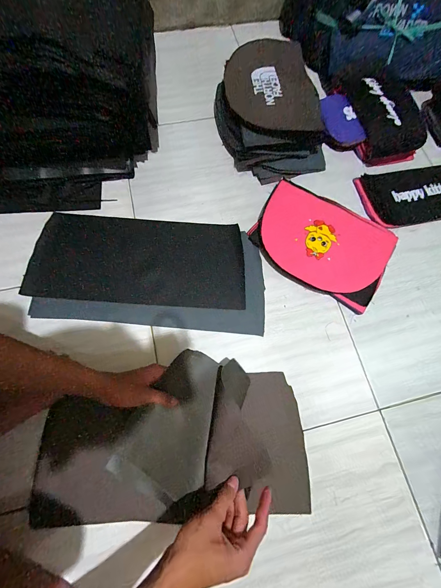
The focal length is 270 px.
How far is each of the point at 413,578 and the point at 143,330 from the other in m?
0.620

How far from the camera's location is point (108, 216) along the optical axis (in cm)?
63.6

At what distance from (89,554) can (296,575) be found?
334 mm

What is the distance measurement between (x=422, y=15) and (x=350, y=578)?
1.280 meters

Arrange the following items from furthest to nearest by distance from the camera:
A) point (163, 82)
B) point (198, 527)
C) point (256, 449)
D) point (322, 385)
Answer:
1. point (163, 82)
2. point (322, 385)
3. point (256, 449)
4. point (198, 527)

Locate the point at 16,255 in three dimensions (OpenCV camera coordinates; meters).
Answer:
(-0.453, -0.086, 0.591)

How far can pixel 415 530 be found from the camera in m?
0.452

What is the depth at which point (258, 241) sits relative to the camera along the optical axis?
59.5 centimetres

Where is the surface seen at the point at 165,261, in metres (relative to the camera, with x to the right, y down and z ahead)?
(-0.127, -0.075, 0.612)

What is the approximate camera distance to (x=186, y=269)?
23.73 inches

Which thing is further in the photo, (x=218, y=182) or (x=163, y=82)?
(x=163, y=82)

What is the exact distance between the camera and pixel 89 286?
58.5 cm

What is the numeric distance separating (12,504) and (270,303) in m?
0.563

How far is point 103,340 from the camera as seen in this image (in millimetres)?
539

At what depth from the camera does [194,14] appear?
846mm

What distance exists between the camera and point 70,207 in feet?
2.206

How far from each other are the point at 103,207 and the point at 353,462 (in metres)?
0.749

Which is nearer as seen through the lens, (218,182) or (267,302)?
(267,302)

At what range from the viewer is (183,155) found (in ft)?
2.320

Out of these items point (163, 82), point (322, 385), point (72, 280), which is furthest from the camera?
point (163, 82)

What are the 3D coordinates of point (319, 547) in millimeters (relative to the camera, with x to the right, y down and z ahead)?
(164, 423, 442)

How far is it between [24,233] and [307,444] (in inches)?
29.29

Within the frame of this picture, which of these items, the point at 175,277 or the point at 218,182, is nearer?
the point at 175,277
